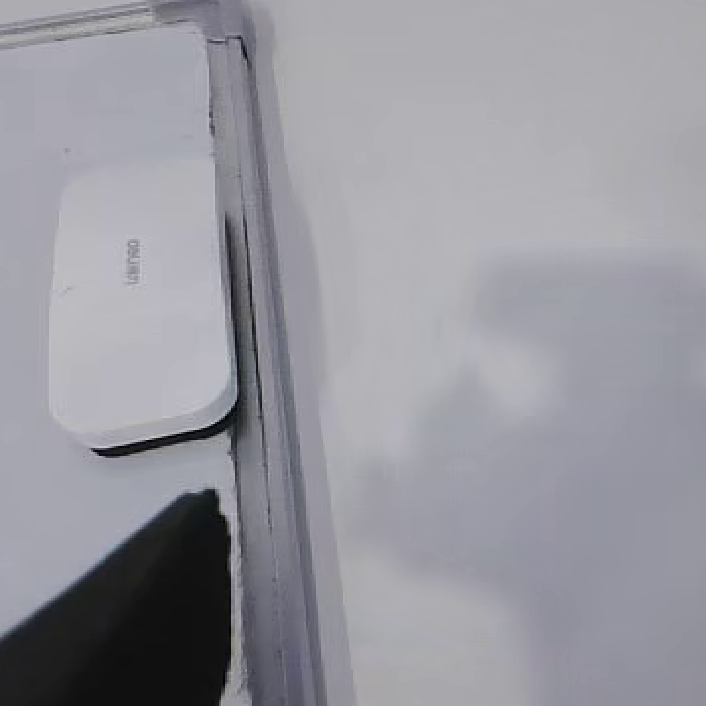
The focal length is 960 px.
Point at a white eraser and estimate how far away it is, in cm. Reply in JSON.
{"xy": [142, 363], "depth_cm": 33.3}
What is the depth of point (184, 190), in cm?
38.2
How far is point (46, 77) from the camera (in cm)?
47.7
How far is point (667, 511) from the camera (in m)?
0.330
